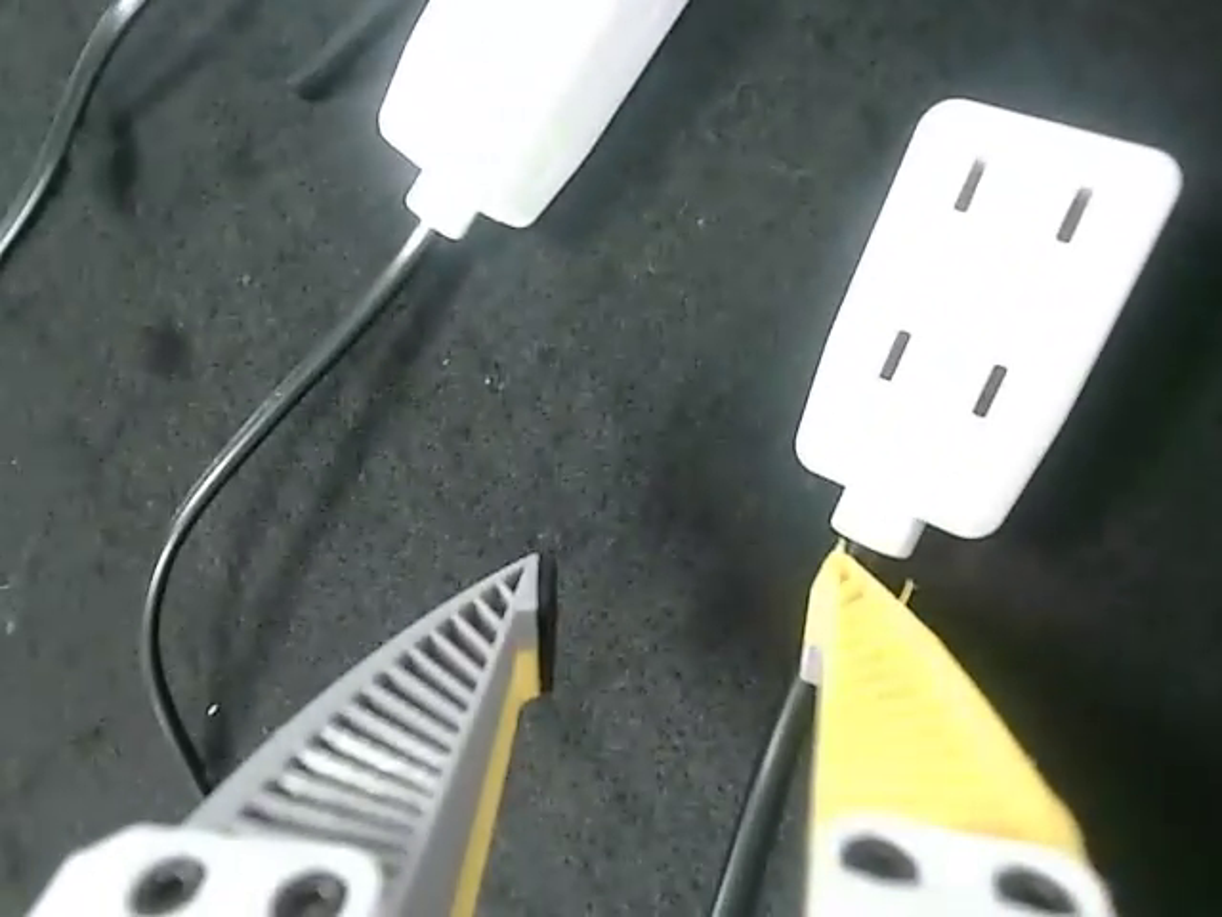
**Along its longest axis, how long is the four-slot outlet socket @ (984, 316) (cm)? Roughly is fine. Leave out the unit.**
6

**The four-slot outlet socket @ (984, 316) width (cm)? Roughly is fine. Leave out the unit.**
3

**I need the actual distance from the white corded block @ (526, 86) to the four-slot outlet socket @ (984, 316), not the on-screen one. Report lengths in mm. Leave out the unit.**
73

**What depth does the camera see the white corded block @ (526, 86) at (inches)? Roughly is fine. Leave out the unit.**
5

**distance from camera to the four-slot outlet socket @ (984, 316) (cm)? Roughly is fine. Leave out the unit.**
11

